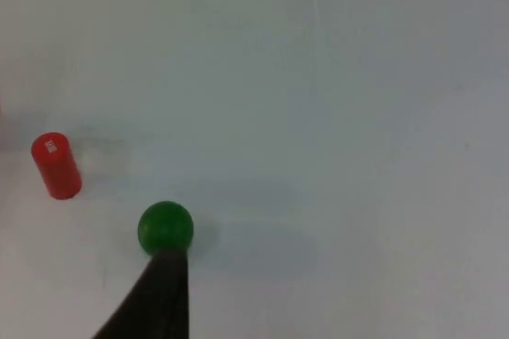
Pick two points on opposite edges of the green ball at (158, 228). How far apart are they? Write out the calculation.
True span ≈ 4.4 cm
Edge pixels: (137, 230), (194, 225)
Span in the image = √((194 − 137)² + (230 − 225)²) = 57 px
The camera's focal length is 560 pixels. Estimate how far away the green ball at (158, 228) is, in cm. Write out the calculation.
Distance = focal length × true span ÷ span in the image = 560 × 4.4 ÷ 57 = 43.2 cm
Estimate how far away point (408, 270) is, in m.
0.444
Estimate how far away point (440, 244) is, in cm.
45.9
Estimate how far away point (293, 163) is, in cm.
50.7
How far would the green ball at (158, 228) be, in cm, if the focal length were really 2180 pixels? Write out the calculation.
Distance = focal length × true span ÷ span in the image = 2180 × 4.4 ÷ 57 = 168.3 cm
